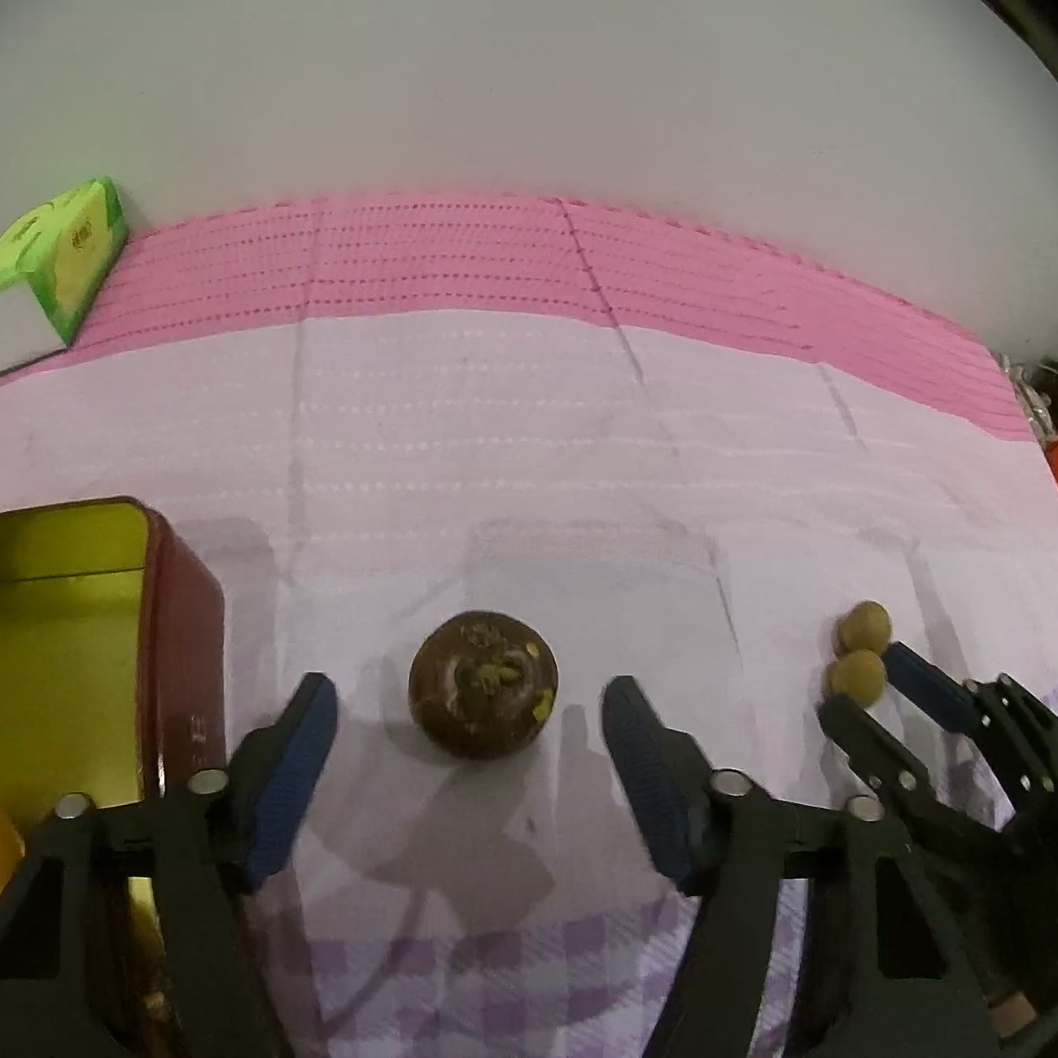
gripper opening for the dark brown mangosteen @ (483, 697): 1.5 inches
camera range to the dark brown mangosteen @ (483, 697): 4.9 inches
